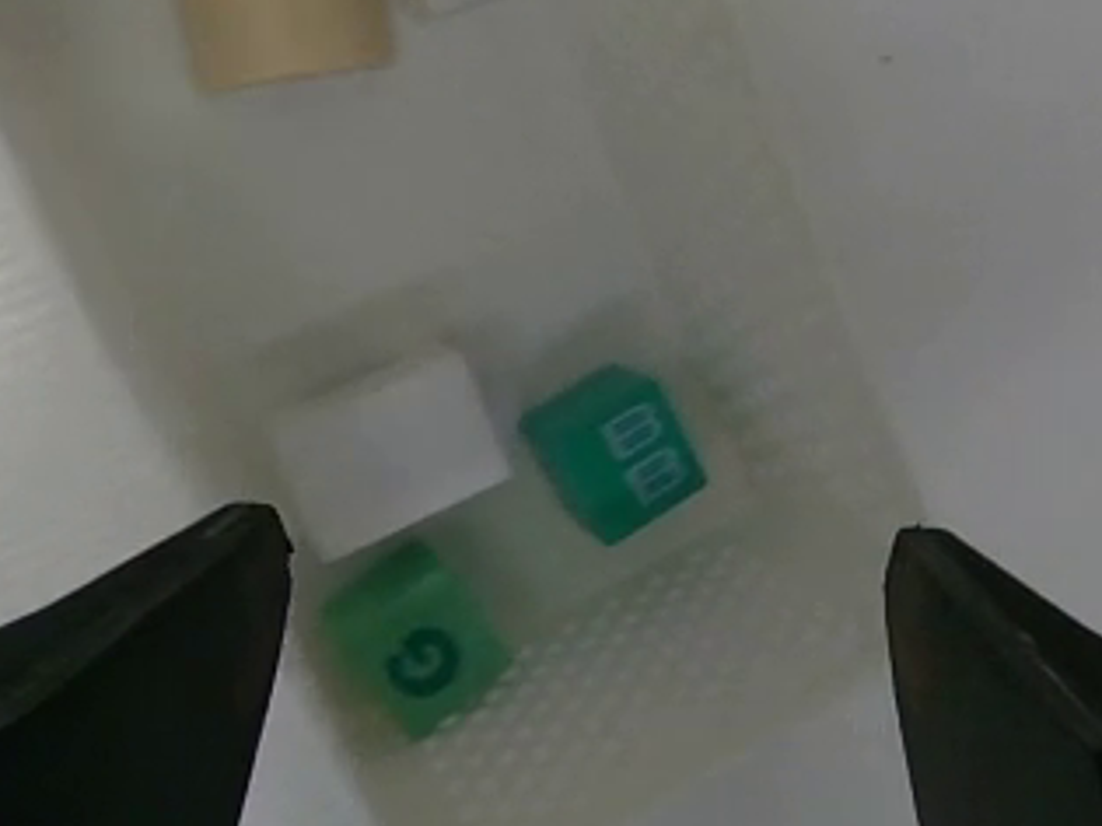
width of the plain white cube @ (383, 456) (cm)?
About 4.8 centimeters.
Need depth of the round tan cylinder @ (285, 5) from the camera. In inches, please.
About 11.1 inches.
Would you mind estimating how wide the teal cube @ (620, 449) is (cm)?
About 3.3 centimeters.
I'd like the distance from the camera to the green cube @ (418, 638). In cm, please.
About 30.7 centimeters.
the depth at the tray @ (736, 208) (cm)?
About 28.6 centimeters.
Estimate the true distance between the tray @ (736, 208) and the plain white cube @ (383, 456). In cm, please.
About 9.5 centimeters.
